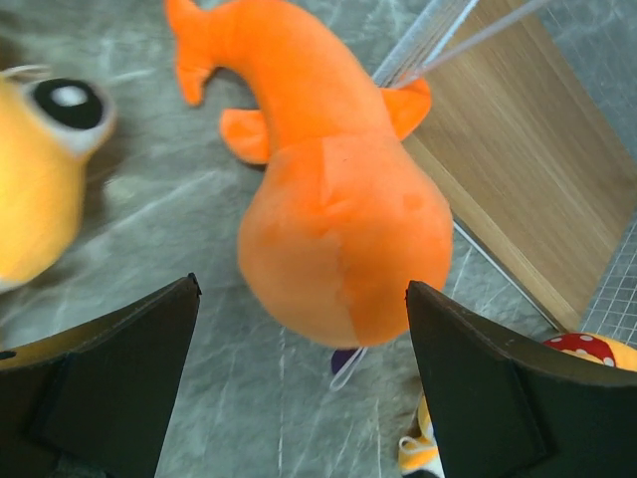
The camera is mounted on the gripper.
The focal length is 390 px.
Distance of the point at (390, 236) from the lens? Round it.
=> 18 centimeters
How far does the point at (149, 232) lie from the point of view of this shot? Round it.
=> 23 centimeters
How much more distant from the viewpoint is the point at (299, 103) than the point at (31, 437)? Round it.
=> 13 centimeters
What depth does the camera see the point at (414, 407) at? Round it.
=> 31 centimeters
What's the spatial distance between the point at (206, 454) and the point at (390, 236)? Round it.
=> 19 centimeters
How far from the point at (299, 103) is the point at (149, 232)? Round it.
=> 12 centimeters
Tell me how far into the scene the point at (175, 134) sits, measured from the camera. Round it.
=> 23 centimeters
